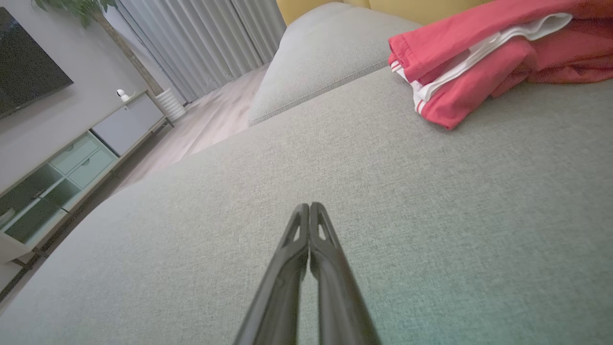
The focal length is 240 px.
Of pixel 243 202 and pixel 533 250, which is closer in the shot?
pixel 533 250

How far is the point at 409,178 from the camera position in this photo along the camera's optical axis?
19.4 centimetres

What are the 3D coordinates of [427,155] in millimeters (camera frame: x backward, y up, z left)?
(-201, 31, -104)

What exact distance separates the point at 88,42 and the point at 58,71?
2.281 feet

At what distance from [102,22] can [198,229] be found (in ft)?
12.33

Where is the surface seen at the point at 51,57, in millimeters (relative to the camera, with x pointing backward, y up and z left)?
(-1962, 1202, 2299)

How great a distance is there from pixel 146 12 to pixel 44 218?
3.05 m

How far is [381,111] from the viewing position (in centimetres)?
27.7

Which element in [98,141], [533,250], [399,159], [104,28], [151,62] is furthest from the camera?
[151,62]

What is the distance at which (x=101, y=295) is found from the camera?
0.881ft

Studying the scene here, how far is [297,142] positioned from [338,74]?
1.191ft

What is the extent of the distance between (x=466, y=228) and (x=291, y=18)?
295.6 centimetres

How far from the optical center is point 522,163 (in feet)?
0.54

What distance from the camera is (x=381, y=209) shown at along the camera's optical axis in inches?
7.31

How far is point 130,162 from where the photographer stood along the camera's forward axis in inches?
101.75

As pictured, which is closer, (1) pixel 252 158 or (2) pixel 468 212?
(2) pixel 468 212

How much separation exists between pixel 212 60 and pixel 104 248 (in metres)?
3.91

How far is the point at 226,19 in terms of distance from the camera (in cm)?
314.2

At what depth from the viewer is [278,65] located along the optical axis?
34.99 inches

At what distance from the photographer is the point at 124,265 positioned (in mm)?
285

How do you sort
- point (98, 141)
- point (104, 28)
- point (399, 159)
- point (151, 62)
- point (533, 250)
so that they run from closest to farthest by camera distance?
point (533, 250) < point (399, 159) < point (98, 141) < point (104, 28) < point (151, 62)

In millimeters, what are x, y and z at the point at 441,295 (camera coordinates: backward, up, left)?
(-137, -61, -79)

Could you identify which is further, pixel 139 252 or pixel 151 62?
pixel 151 62
